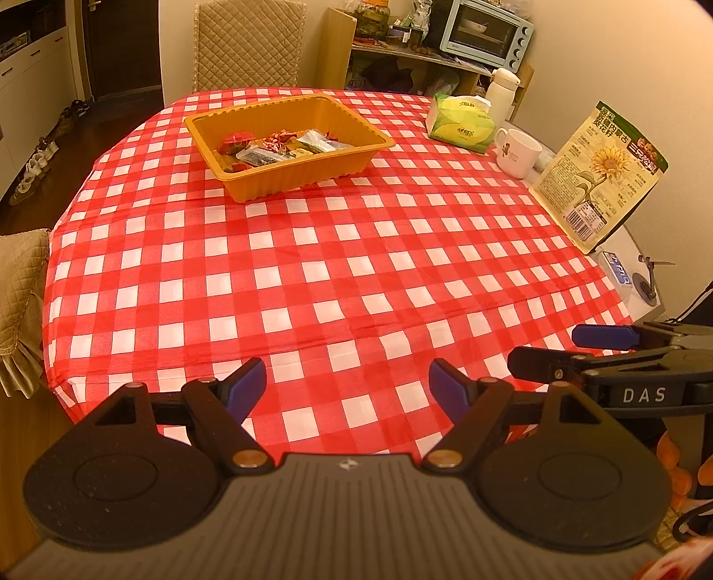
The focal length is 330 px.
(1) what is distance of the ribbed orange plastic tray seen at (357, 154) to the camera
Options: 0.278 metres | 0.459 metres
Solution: 0.459 metres
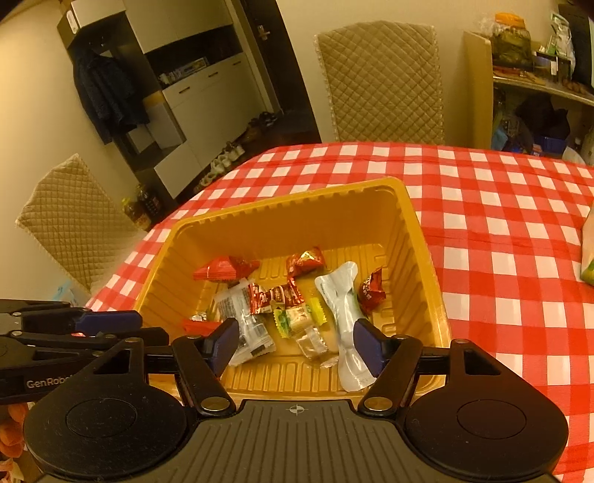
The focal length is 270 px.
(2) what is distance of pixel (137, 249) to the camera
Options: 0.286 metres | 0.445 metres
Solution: 0.445 metres
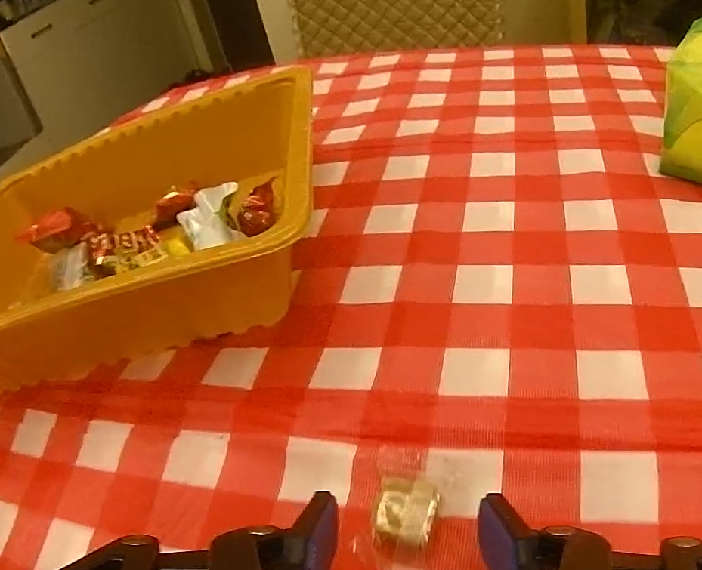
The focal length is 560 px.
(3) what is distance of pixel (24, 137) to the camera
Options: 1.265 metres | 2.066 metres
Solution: 2.066 metres
